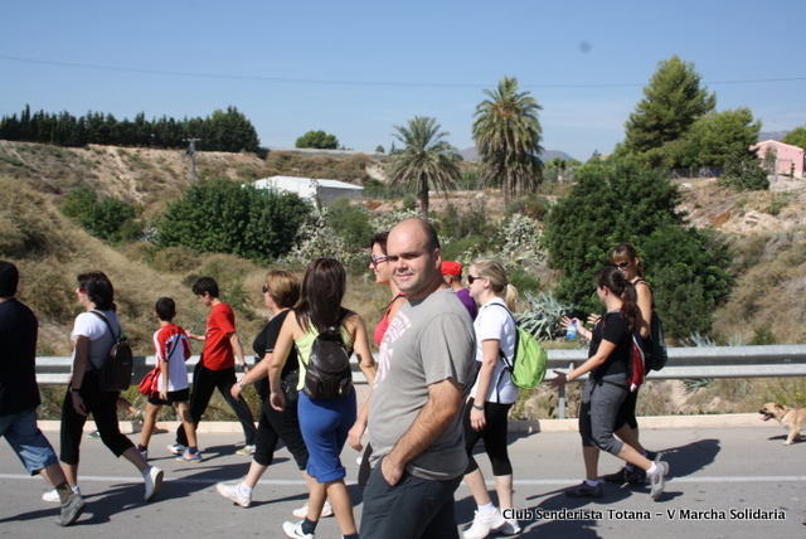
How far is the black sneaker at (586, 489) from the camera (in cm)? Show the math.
Opposite edges: (565, 491), (602, 491)
True span across the line of sight ≈ 27.4 cm
Apparent span = 602 − 565 = 37 px
Focal length ≈ 710 px
Distance from the camera = focal length × true span ÷ apparent span = 710 × 27.4 ÷ 37 = 525.8 cm
